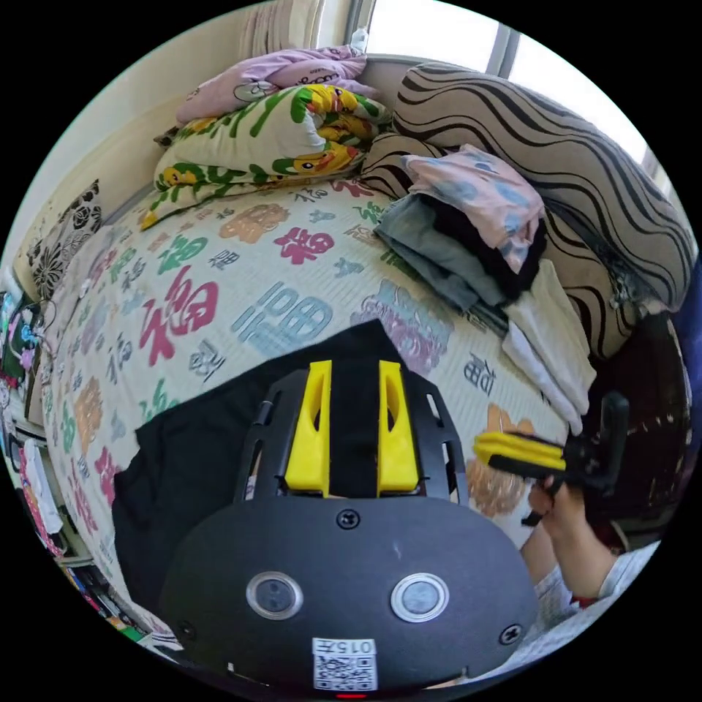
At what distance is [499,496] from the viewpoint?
10.32 inches

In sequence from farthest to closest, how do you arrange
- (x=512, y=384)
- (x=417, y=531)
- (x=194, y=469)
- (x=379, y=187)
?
(x=379, y=187)
(x=512, y=384)
(x=194, y=469)
(x=417, y=531)

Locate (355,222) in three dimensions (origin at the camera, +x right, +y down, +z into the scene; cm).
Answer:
(-0.2, -36.2, 47.9)

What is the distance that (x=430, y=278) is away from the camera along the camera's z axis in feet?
1.232

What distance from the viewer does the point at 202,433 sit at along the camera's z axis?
0.255 m

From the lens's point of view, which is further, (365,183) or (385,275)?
(365,183)

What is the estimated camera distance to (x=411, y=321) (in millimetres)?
370

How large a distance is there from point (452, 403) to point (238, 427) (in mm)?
342

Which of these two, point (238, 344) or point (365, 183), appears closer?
point (238, 344)

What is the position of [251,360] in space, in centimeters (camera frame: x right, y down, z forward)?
(-17.2, 0.3, 31.2)

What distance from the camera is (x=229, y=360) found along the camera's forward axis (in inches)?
12.14

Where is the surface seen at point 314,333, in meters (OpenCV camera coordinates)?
(-0.069, -0.043, 0.342)

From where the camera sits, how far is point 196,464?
0.766ft

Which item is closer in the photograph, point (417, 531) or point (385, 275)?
point (417, 531)

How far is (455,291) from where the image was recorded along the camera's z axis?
1.182 ft

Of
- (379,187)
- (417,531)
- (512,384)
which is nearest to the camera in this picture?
(417,531)

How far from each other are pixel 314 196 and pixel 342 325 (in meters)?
0.504

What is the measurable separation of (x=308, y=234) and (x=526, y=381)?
0.606 meters

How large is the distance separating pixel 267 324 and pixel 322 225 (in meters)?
0.316

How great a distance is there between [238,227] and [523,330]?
75.8cm

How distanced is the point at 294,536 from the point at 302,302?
14.41 inches

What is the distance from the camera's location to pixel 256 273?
382mm

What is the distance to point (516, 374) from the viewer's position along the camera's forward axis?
0.354m
